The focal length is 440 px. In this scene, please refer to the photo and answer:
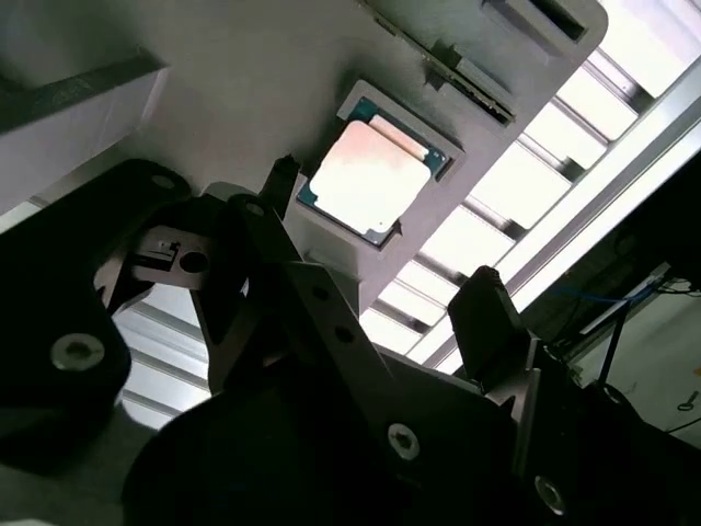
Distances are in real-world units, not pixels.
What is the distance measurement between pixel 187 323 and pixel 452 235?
166mm

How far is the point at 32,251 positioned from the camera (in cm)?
7.1

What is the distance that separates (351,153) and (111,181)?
4.25 inches

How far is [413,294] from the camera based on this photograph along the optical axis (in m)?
0.25

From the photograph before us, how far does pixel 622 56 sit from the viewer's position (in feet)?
0.60

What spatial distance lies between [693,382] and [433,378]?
1.60 m

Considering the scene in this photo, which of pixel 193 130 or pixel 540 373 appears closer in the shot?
pixel 540 373

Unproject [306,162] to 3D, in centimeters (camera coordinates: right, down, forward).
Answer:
(-2.0, -4.5, 20.0)

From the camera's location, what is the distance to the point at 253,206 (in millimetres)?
113

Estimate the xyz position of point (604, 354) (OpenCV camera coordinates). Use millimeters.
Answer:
(706, 262, 1190)

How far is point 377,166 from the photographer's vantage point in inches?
7.38

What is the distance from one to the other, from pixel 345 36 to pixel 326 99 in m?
0.03

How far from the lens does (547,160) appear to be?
0.21 meters

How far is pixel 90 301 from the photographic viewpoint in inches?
2.67

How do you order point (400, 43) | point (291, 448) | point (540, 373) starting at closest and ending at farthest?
point (291, 448), point (540, 373), point (400, 43)

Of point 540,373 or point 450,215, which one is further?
point 450,215

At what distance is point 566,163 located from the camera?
0.683ft

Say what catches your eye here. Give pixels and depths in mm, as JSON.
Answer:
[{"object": "cpu", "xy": [366, 174], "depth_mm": 190}]
